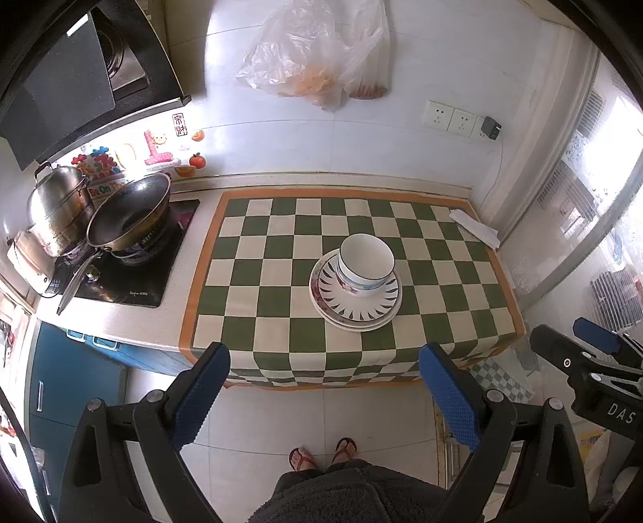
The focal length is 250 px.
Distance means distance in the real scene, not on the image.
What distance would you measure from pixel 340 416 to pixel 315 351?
879 millimetres

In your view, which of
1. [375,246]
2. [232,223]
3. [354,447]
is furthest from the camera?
[354,447]

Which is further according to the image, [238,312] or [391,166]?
[391,166]

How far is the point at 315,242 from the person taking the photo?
60.7 centimetres

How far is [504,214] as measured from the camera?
0.670m

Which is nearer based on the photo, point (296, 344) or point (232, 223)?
point (296, 344)

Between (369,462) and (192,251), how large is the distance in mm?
1228

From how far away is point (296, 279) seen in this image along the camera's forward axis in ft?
1.781

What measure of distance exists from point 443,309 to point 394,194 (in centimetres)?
40.6

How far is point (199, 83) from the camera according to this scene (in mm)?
430

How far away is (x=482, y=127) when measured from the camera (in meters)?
0.533

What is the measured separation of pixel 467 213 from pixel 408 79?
0.486 meters

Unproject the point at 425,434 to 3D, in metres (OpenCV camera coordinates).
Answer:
(0.518, 0.875, 1.050)

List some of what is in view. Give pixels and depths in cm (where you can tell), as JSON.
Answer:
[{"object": "steel pot", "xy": [56, 205]}, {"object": "dark wok", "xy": [129, 217], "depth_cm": 56.8}, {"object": "green-and-cream checked cloth", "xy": [257, 274], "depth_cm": 54.4}]

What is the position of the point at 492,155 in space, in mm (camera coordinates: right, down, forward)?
(536, -385, 616)

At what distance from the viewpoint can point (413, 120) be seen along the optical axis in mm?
558

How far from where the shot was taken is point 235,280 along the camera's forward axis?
20.87 inches

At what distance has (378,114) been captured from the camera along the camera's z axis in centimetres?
55.0
